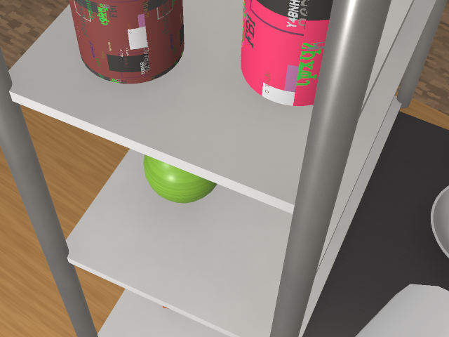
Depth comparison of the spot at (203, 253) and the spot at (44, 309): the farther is the spot at (44, 309).
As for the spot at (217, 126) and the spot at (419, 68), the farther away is the spot at (419, 68).
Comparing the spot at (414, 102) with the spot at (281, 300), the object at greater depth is the spot at (414, 102).
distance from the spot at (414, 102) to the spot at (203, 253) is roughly twenty inches
